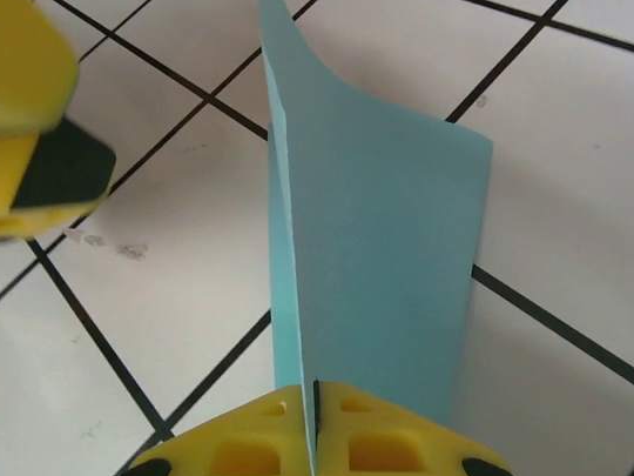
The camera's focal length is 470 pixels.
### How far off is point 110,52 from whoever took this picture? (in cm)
About 25.3 centimeters.

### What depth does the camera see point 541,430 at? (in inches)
About 4.6 inches.

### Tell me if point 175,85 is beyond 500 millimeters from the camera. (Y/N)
N.

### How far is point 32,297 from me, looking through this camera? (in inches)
About 7.2 inches.

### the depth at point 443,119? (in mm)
About 170 millimeters.

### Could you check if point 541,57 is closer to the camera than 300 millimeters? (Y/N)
Y.

